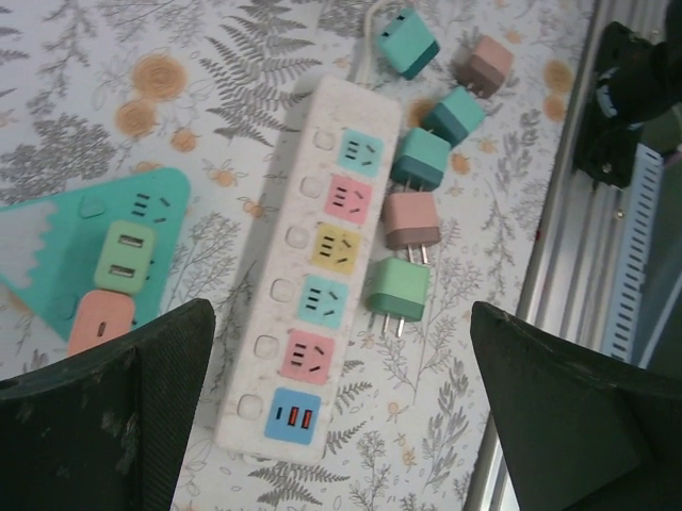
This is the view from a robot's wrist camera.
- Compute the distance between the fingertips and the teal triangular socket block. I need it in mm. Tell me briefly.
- My estimate: 214 millimeters.
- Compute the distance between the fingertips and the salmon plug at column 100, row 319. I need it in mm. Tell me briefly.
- My estimate: 155 millimeters.
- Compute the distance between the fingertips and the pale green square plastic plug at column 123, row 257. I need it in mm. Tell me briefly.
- My estimate: 151 millimeters.
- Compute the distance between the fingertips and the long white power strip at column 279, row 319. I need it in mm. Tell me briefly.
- My estimate: 161 millimeters.
